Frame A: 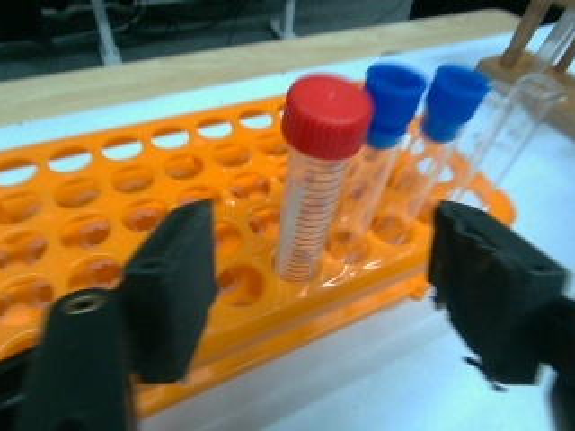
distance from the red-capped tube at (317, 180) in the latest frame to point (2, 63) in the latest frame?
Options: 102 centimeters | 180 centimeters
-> 180 centimeters
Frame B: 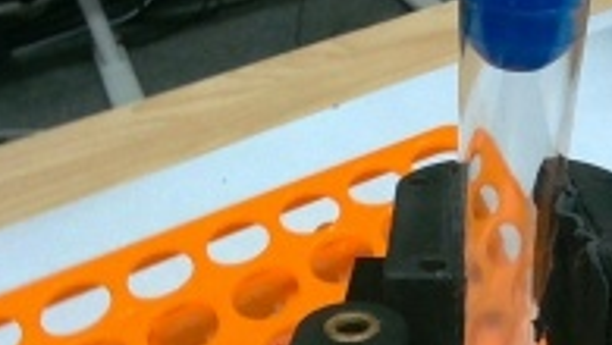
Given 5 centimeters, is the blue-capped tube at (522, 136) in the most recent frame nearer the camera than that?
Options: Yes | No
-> No
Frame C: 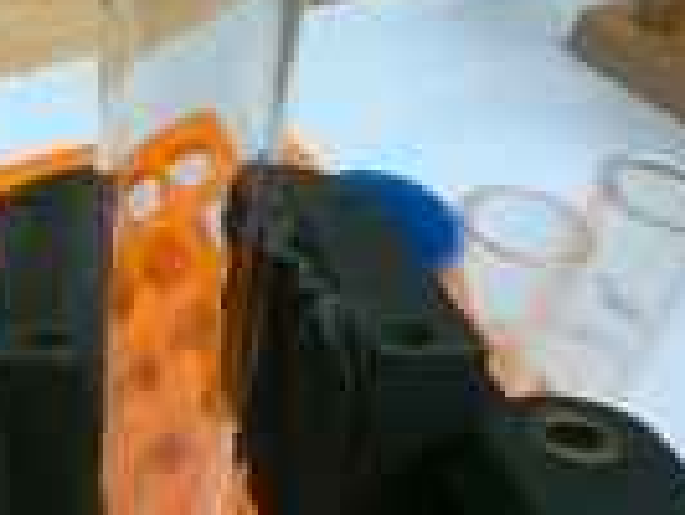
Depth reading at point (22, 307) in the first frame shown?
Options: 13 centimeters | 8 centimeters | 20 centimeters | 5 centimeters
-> 13 centimeters
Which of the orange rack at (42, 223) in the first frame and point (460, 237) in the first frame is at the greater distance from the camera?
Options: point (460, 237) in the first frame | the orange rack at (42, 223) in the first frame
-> the orange rack at (42, 223) in the first frame
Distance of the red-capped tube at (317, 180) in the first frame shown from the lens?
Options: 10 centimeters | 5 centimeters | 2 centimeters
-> 10 centimeters
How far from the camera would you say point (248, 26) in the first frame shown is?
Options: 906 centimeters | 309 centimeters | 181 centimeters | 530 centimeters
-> 181 centimeters
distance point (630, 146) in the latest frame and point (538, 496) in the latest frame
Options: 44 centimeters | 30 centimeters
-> 30 centimeters
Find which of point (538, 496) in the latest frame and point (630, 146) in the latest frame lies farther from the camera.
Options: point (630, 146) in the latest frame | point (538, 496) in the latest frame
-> point (630, 146) in the latest frame
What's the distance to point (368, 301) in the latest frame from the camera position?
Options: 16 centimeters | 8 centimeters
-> 8 centimeters
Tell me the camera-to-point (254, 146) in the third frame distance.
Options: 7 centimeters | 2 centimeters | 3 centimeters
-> 7 centimeters
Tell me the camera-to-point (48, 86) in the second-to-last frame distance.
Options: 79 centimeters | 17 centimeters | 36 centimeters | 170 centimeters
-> 170 centimeters
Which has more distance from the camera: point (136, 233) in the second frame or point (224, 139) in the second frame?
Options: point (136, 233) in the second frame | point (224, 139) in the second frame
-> point (224, 139) in the second frame
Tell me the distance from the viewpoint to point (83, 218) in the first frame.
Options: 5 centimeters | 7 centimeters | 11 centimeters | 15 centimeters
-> 15 centimeters
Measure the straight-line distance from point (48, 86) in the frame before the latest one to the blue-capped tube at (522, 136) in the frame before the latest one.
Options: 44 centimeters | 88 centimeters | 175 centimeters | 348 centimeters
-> 175 centimeters
